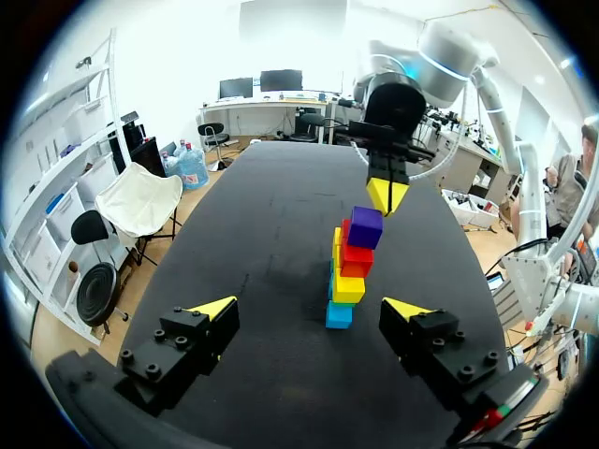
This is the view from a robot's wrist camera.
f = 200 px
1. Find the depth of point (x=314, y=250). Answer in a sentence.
The distance between the lens and point (x=314, y=250) is 0.351 meters.
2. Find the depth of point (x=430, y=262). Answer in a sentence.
The distance between the lens and point (x=430, y=262) is 0.336 meters.
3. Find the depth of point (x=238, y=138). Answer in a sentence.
The distance between the lens and point (x=238, y=138) is 3.021 meters.
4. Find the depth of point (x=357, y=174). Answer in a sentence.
The distance between the lens and point (x=357, y=174) is 0.569 meters.
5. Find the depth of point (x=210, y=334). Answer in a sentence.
The distance between the lens and point (x=210, y=334) is 0.067 meters.
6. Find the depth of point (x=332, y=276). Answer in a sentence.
The distance between the lens and point (x=332, y=276) is 0.256 meters.
